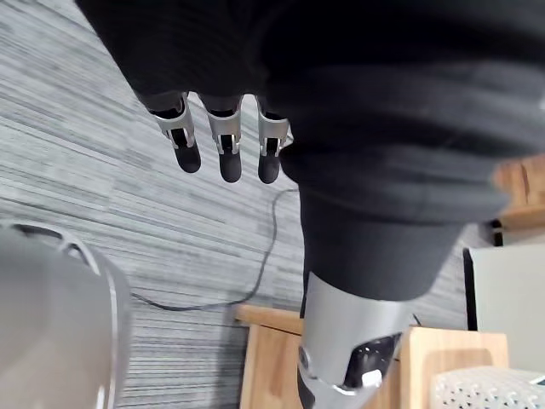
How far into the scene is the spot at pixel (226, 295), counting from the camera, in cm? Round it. It's roughly 64 centimeters from the lens.
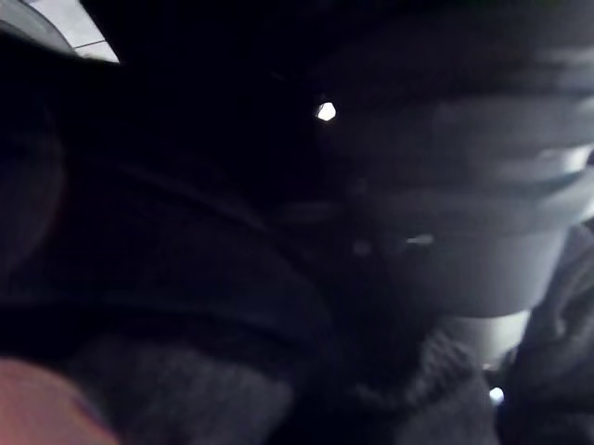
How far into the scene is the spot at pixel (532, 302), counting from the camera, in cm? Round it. It's roughly 7 centimeters from the lens.
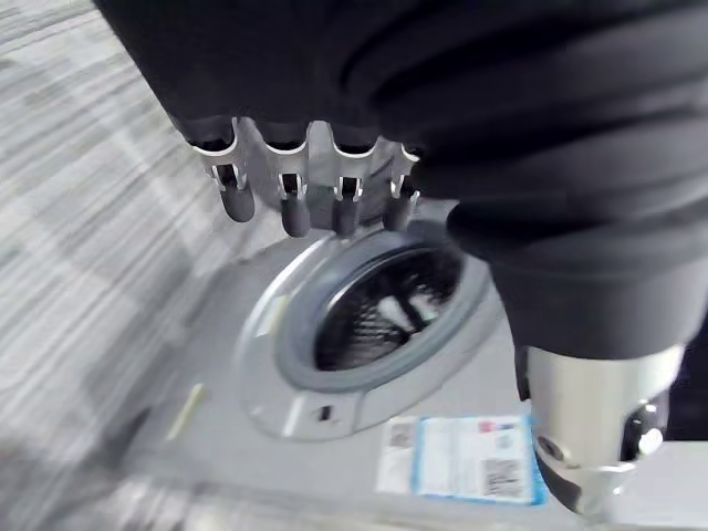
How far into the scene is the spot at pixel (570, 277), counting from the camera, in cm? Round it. It's roughly 7 centimeters from the lens.
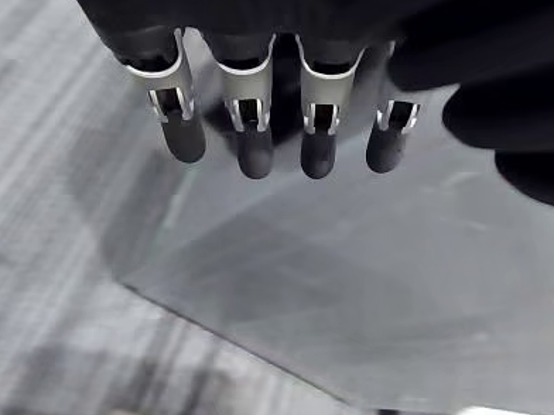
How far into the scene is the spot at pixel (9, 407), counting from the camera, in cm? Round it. It's roughly 53 centimeters from the lens.
